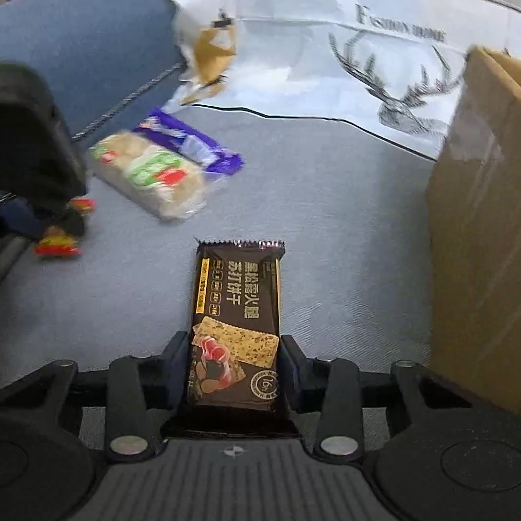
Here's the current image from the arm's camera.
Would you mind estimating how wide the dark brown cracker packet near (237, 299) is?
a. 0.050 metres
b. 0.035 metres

b. 0.035 metres

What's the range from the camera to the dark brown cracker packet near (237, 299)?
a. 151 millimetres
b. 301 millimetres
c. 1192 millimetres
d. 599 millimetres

a. 151 millimetres

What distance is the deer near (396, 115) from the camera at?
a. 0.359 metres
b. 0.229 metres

a. 0.359 metres

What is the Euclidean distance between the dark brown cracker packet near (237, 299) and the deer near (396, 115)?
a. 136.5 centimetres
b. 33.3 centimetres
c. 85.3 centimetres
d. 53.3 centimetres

b. 33.3 centimetres

